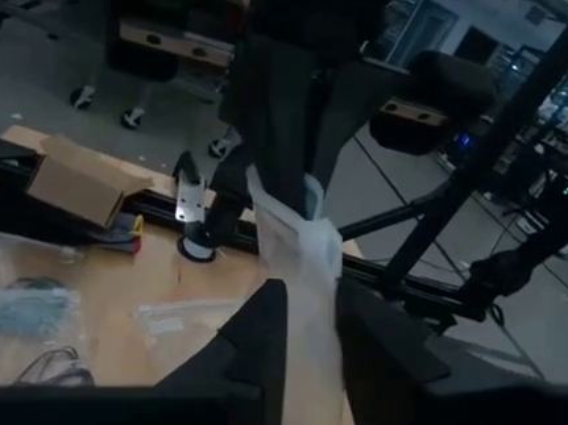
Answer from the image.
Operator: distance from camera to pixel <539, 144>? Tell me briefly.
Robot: 5089 millimeters from the camera.
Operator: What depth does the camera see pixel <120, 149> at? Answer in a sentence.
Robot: It's 2370 millimeters away.
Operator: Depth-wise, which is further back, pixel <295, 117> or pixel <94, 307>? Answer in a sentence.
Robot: The more distant is pixel <94, 307>.
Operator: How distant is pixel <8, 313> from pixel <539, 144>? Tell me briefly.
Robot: Around 5776 millimeters, point to point.
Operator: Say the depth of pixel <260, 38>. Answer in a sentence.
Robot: The depth is 177 millimeters.
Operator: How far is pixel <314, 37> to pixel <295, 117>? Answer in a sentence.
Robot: They're about 41 millimeters apart.
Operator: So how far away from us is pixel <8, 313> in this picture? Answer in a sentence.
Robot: I'd estimate 433 millimeters.
